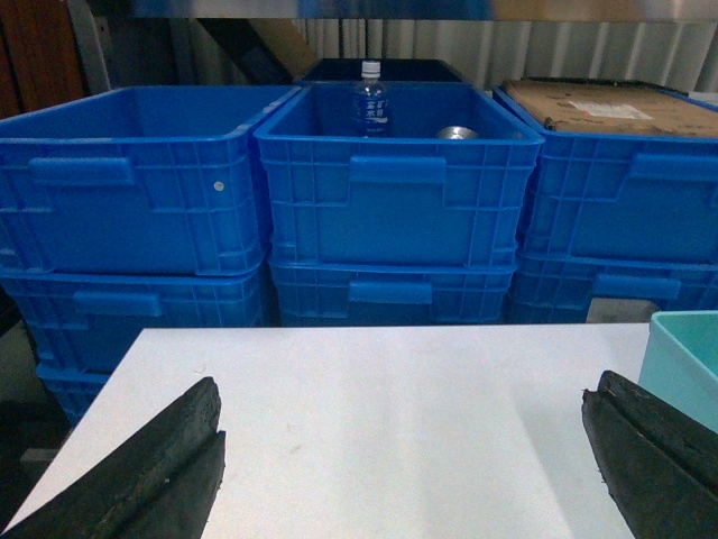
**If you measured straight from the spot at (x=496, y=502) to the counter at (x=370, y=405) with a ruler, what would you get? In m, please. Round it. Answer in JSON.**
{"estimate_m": 0.14}

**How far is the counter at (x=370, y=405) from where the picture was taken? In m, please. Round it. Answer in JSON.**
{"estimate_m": 0.44}

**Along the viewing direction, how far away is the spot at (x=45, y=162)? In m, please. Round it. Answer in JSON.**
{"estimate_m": 0.46}

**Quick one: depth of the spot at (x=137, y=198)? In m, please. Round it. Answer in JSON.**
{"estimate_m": 0.48}

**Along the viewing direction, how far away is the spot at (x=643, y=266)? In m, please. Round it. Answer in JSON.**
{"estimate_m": 0.58}

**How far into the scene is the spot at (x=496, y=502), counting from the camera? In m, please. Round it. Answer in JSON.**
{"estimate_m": 0.35}

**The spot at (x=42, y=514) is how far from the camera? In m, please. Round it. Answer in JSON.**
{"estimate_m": 0.06}

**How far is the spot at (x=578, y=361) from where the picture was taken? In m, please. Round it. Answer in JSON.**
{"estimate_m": 0.49}

